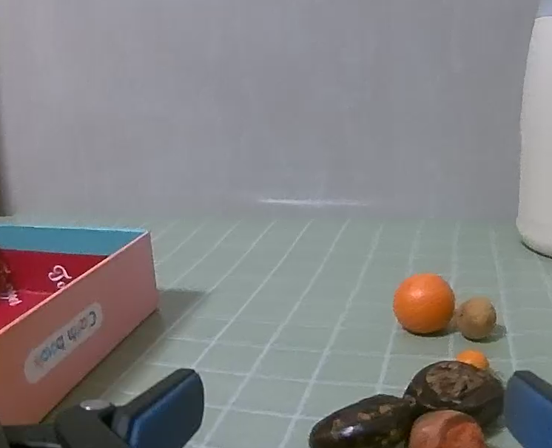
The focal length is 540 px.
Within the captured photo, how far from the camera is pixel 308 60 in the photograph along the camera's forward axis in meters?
0.601

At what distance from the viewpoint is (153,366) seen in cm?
32.8

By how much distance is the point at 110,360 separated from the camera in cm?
33.5

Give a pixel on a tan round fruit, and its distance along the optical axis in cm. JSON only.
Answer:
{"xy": [476, 318], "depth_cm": 31.4}

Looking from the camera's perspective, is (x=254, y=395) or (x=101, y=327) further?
(x=101, y=327)

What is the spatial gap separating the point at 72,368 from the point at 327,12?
458 millimetres

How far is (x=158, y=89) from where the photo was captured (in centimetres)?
67.4

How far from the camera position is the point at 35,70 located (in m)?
0.737

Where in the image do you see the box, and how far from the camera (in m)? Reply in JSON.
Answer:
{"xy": [89, 322], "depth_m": 0.317}

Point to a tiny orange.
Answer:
[472, 358]

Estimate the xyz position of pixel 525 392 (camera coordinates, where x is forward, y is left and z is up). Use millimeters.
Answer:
(112, -56, -39)

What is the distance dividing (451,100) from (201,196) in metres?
0.322

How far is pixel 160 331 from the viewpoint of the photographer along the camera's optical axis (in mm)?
373

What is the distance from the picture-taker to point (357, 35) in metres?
0.576

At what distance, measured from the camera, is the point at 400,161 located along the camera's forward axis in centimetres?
59.4

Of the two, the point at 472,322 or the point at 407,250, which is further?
the point at 407,250

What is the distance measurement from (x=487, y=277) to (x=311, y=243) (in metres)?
0.178

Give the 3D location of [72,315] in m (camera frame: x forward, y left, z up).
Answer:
(0.301, 0.118, -0.051)

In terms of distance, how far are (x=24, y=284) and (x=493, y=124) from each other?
1.598ft

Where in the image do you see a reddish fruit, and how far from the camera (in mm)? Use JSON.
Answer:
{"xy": [445, 446], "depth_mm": 196}

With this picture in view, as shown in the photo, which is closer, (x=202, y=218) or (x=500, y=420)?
(x=500, y=420)
